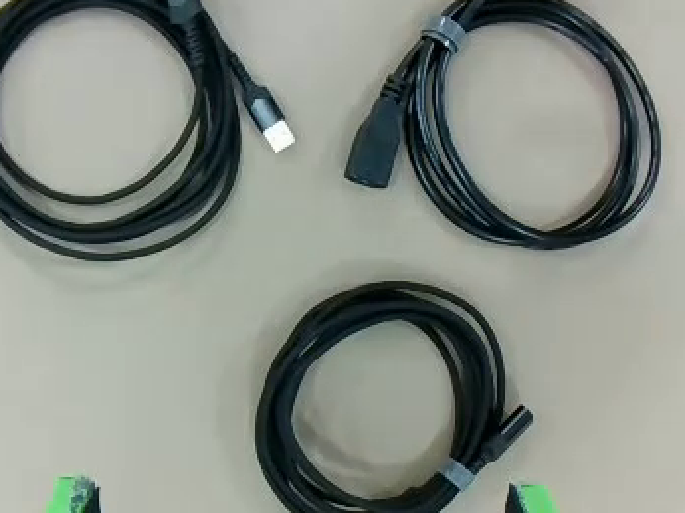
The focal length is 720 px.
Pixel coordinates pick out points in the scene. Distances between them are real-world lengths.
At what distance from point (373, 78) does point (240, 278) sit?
0.423 feet

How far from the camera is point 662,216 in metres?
0.41

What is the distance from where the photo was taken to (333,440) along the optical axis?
376mm

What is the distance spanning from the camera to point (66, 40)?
0.35 metres

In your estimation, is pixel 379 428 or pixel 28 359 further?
pixel 379 428

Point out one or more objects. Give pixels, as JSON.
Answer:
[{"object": "loose cables", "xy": [282, 409]}]

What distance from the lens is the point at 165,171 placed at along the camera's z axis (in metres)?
0.36

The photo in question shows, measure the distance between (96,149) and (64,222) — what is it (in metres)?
0.04

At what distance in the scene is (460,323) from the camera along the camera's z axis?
37.4cm

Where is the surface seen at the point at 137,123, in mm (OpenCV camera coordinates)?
(-106, -70, 358)

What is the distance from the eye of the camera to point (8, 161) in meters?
0.34

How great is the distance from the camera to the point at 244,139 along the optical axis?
1.208 feet

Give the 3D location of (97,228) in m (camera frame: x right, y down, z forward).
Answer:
(-0.122, -0.015, 0.345)

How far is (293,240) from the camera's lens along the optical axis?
372mm

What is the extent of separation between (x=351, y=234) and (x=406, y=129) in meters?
0.07

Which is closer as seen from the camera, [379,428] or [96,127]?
[96,127]

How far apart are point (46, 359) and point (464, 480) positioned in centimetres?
23.1
